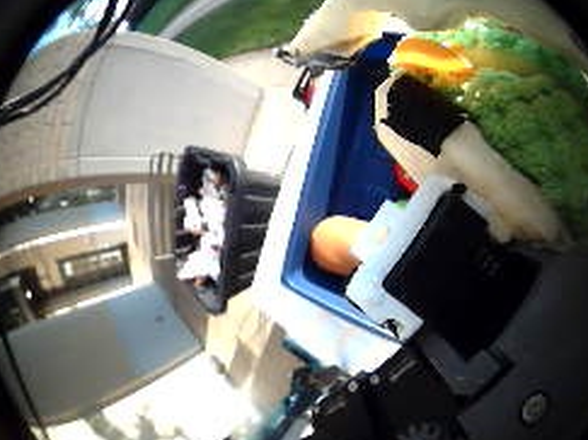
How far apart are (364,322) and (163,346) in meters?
3.550

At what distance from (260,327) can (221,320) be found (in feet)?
2.343

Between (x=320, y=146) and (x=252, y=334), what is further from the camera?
(x=252, y=334)

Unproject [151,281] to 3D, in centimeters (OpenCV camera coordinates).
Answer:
(-320.8, 128.5, 334.1)

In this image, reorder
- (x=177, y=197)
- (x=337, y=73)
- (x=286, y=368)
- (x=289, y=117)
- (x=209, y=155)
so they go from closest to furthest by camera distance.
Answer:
(x=337, y=73) < (x=209, y=155) < (x=177, y=197) < (x=289, y=117) < (x=286, y=368)

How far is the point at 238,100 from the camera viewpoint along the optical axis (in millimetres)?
1225

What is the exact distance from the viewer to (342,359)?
32.0cm

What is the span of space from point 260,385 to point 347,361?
2.420 metres

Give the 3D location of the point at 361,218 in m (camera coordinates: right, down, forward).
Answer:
(0.107, -0.003, 0.279)

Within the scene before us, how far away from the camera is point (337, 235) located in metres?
0.228

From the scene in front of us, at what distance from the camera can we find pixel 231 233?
1.559 feet

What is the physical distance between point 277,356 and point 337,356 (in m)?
1.638

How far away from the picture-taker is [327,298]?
234 mm

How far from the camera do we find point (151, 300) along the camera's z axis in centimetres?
286.9

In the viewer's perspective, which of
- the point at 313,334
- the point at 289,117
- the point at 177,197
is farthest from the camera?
the point at 289,117

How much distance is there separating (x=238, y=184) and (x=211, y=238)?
0.721ft

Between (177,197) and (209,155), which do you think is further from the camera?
(177,197)

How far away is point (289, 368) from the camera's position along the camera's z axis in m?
1.473

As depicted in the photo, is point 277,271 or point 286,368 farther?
point 286,368

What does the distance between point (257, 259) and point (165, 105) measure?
1064 mm

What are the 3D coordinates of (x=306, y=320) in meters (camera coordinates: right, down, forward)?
(0.024, 0.217, 0.361)

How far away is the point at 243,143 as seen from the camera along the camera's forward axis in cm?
143.4

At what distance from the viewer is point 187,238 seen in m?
0.755
